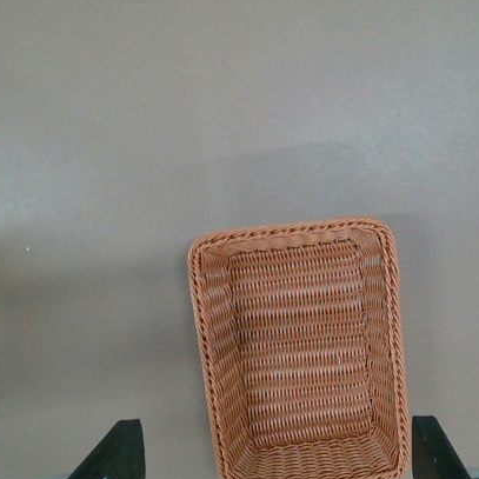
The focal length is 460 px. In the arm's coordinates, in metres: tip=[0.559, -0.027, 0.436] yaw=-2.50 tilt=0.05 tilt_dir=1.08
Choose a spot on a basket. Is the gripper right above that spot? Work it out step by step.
Basket: at (297, 301)
Going straight down, the gripper lands at: (310, 261)
Offset right in the picture ~ -0.018 m
Offset up in the picture ~ -0.053 m
Picture right, in the arm's axes = (cos(yaw), sin(yaw)) = (cos(-2.50), sin(-2.50)) = (-0.801, -0.598)
Picture up, in the arm's axes = (-sin(yaw), cos(yaw)) = (0.598, -0.801)
Move = offset right * picture right + offset up * picture up = -0.018 * (-0.801, -0.598) + (-0.053) * (0.598, -0.801) = (-0.017, 0.053) m
Target = tip + move = (0.559, -0.027) + (-0.017, 0.053) = (0.542, 0.026) m
Length of the move = sqrt((-0.017)**2 + 0.053**2) = 0.056 m
Lined up (within 0.02 m)? 0.056 >= 0.02, so no
